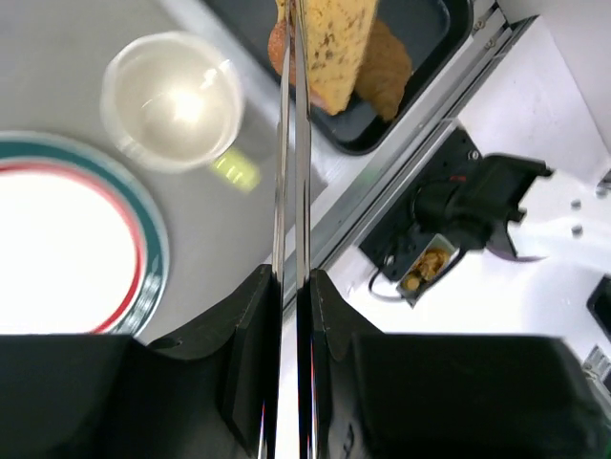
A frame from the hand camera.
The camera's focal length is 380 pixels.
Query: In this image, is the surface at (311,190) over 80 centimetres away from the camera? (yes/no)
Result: no
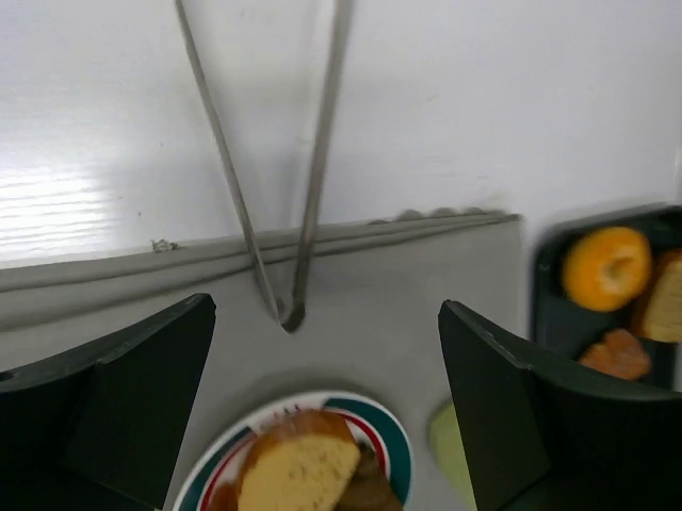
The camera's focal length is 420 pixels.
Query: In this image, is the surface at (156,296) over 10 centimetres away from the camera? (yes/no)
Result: yes
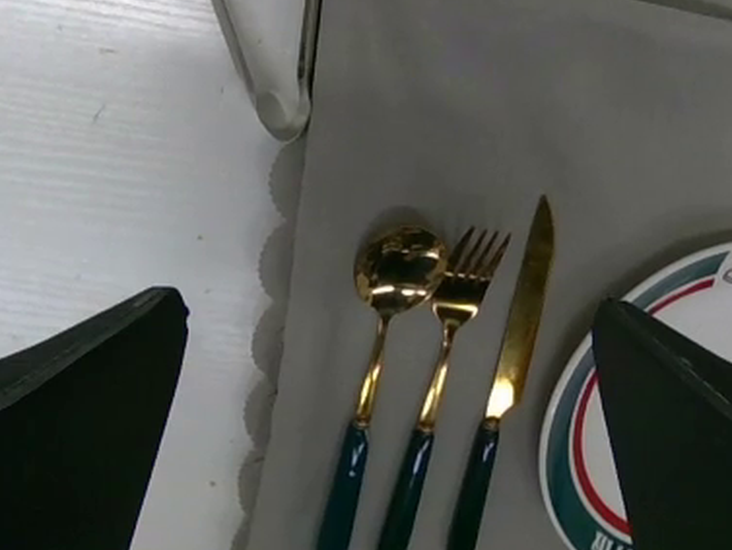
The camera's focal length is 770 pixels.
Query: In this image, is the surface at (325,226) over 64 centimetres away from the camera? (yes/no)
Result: no
